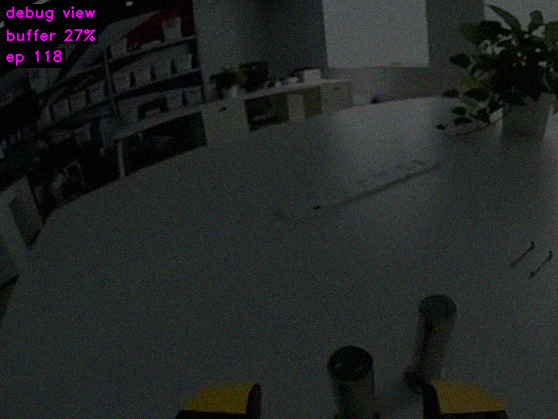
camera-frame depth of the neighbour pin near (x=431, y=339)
12.5cm.
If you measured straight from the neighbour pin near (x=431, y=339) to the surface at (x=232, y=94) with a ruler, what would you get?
335.0cm.
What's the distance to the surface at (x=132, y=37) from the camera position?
434.8cm.
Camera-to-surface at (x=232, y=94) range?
315.6cm.
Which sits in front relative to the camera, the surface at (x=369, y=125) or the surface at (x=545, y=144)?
The surface at (x=545, y=144).
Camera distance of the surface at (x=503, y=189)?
35.2cm.
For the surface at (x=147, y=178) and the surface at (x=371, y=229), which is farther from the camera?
The surface at (x=147, y=178).
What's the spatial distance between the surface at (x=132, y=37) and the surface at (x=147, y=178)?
520.9cm.
